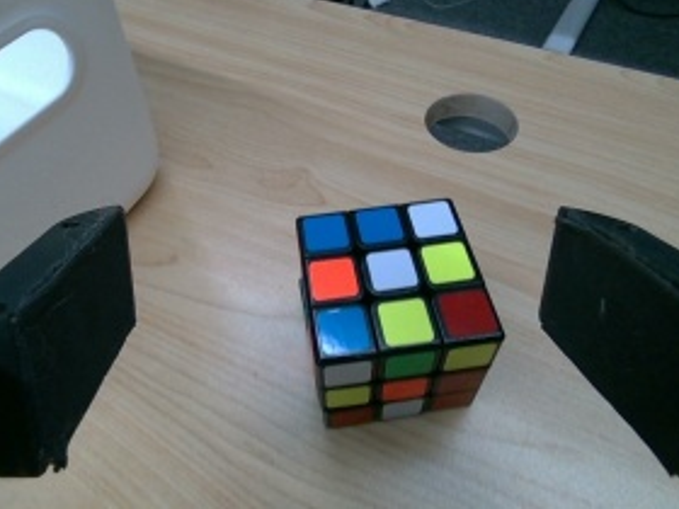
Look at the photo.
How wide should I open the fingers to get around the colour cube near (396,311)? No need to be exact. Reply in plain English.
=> Looks like 0.06 meters.
